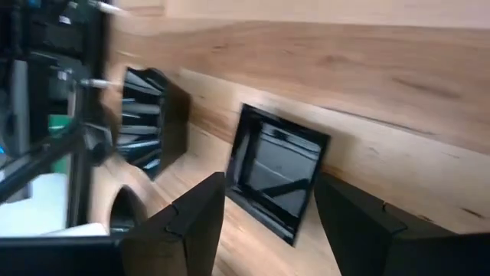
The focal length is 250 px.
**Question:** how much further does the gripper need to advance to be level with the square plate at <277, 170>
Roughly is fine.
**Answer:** around 0.03 metres

